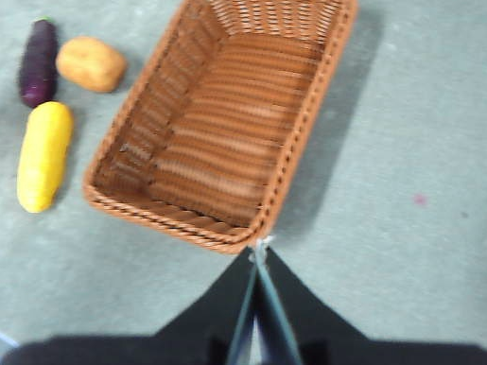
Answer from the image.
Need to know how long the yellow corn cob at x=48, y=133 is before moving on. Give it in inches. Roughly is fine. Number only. 5
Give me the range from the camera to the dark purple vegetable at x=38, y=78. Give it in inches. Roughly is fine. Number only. 21
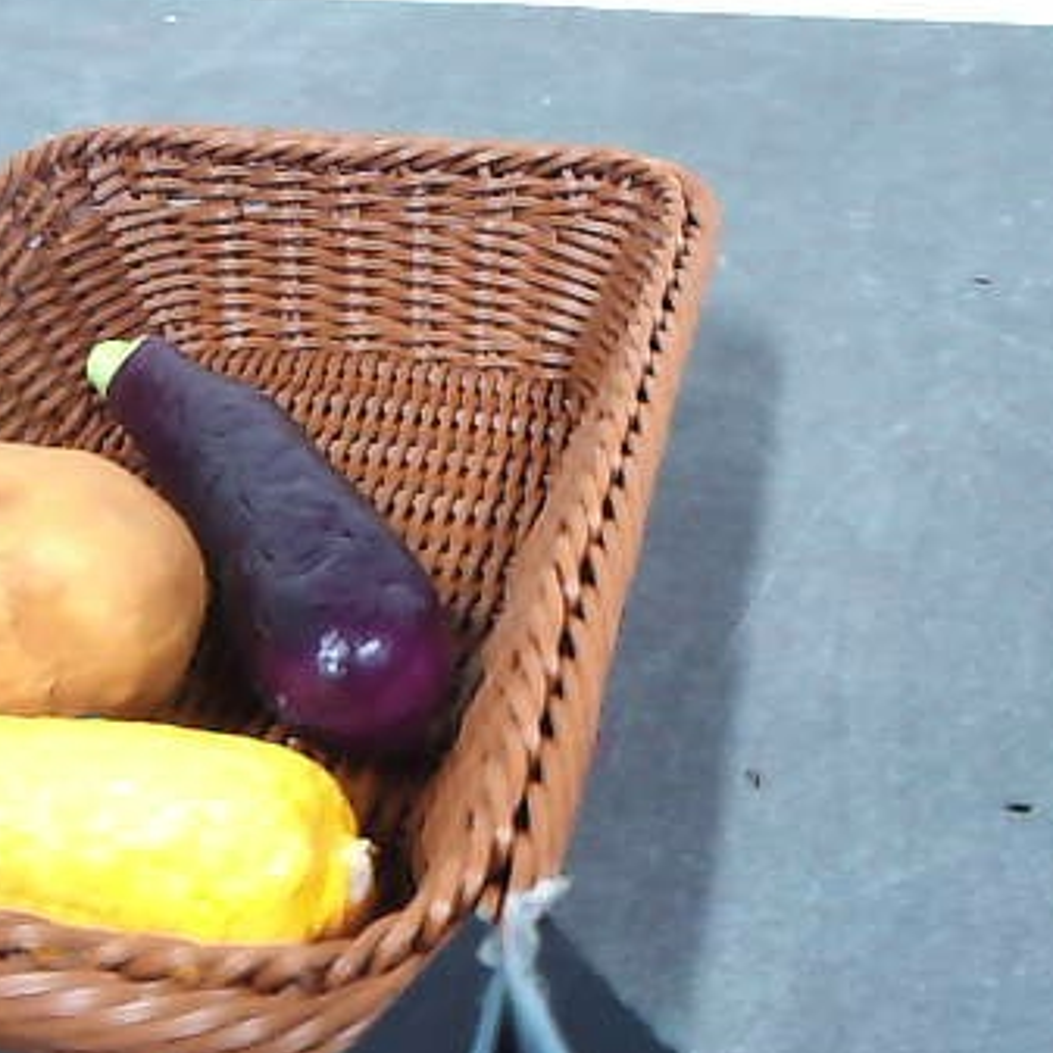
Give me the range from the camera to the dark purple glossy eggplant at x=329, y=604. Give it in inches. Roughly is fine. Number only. 10
